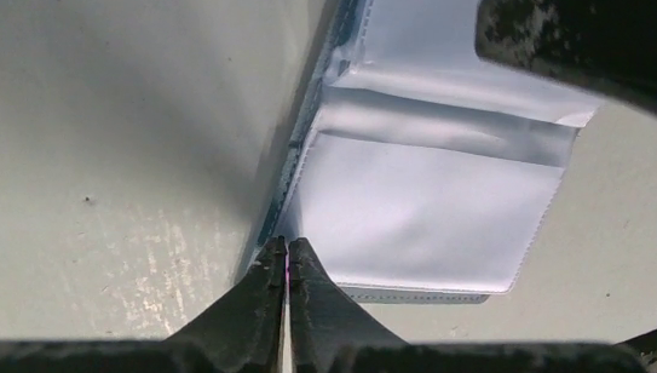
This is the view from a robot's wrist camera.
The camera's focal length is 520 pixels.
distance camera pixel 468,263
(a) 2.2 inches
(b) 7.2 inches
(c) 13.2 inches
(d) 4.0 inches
b
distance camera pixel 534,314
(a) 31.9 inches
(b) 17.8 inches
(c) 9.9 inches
c
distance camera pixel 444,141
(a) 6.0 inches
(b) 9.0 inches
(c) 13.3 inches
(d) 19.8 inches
a
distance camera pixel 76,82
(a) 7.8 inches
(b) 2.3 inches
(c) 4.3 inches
c
